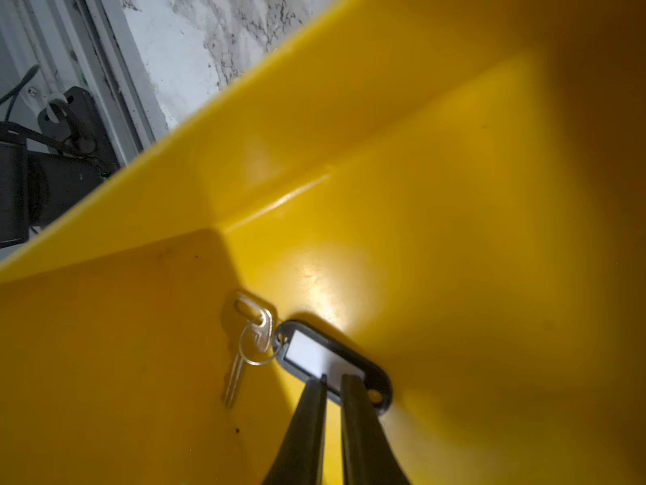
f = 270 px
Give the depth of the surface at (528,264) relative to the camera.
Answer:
8.6 cm
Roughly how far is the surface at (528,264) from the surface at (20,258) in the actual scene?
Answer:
14.0 cm
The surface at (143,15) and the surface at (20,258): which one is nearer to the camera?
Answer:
the surface at (20,258)
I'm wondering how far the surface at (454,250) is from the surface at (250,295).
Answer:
7.7 cm
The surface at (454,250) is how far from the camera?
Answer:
8.8 cm
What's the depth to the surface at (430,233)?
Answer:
8.9 cm
